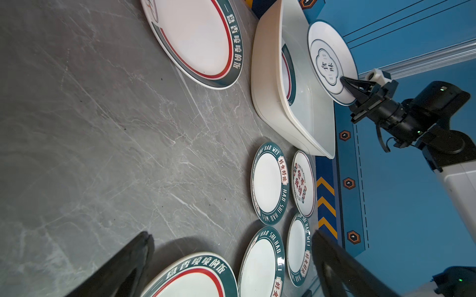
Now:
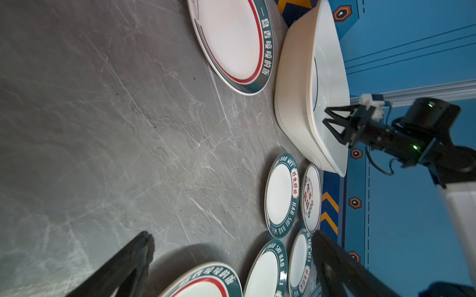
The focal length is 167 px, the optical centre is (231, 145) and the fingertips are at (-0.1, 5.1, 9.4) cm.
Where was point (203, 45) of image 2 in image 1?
[165, 46]
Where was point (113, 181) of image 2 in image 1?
[87, 184]
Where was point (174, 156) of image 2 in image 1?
[149, 155]
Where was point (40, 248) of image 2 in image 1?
[17, 253]
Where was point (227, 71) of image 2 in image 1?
[195, 68]
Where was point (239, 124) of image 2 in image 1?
[216, 119]
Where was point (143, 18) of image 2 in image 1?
[101, 27]
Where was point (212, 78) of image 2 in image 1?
[181, 76]
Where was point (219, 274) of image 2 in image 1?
[209, 264]
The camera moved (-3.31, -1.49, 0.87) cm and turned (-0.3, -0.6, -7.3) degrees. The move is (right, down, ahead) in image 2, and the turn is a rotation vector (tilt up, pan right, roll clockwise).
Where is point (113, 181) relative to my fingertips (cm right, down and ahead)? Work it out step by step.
Match in image 1: (87, 184)
Lens distortion: small
Without the rotation = (87, 184) rotated by (0.3, 0.6, 7.3) degrees = (86, 164)
Disparity in x = 86 - 113 = -27 px
Pixels from centre = 86 - 231 = -145 px
Depth = (focal length * move right - pixels from centre * move ahead) / disparity = (167 * (-3.31) - (-145) * 0.87) / (-27) = (-552.77 - (-126.15)) / (-27) = -426.62 / (-27) = 15.8 cm
Right of the camera ~ -11.2 cm
Down from the camera ~ 3.2 cm
Offset = (right, down, depth) - fingertips = (-11.2, 3.2, 15.8) - (-0.1, 5.1, 9.4) = (-11.1, -1.9, 6.4) cm
Between the fingers? no
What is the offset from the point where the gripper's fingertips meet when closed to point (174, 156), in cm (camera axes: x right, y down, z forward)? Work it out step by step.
Match in image 1: (149, 155)
Lens distortion: small
Without the rotation = (149, 155) rotated by (0.3, 0.6, 7.3) degrees = (151, 144)
Disparity in x = 151 - 174 = -23 px
Pixels from centre = 151 - 231 = -80 px
Depth = (focal length * move right - pixels from centre * move ahead) / disparity = (167 * (-3.31) - (-80) * 0.87) / (-23) = (-552.77 - (-69.6)) / (-23) = -483.17 / (-23) = 21.0 cm
Right of the camera = (x - centre x) * depth / focal length = (174 - 231) * 21.0 / 167 = -7.2 cm
Down from the camera = (y - centre y) * depth / focal length = (156 - 145) * 21.0 / 167 = 1.4 cm
Offset = (right, down, depth) - fingertips = (-7.2, 1.4, 21.0) - (-0.1, 5.1, 9.4) = (-7.1, -3.7, 11.6) cm
Between the fingers? no
